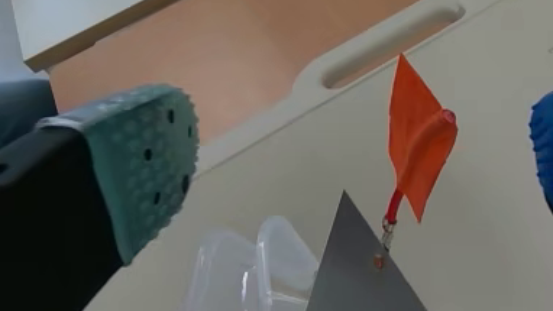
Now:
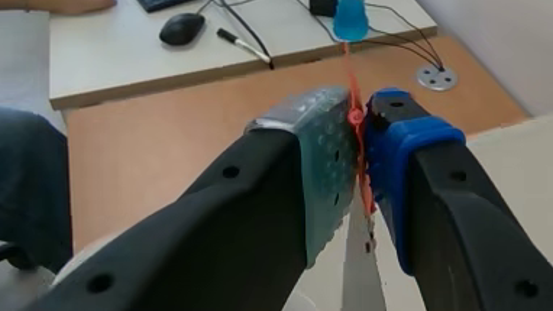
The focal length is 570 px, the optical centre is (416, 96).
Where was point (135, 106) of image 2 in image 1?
[121, 41]
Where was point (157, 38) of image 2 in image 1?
out of view
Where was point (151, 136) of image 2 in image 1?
[147, 72]
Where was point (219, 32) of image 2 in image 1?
out of view
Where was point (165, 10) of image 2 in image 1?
out of view
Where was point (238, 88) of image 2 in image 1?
out of view
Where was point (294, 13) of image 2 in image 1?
out of view
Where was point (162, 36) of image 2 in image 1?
out of view
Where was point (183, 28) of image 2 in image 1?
out of view
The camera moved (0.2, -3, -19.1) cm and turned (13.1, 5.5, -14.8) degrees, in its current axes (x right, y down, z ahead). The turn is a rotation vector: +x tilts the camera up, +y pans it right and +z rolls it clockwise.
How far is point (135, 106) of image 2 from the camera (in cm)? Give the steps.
Match in image 1: (121, 41)
Lens distortion: small
Without the rotation = (121, 41) rotated by (-13.1, -5.5, 14.8) degrees = (61, 87)
Disparity in x = 61 - 135 = -74 px
Pixels from centre = 61 - 416 = -355 px
Depth = (focal length × move right - pixels from centre × move ahead) / disparity = (570 × 0.2 - (-355) × (-19.1)) / (-74) = (114 - 6780.5) / (-74) = -6666.5 / (-74) = 90.1 cm
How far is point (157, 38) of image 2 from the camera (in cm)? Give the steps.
Match in image 1: out of view, so can't triangulate
Estimated depth ≈ 103.4 cm
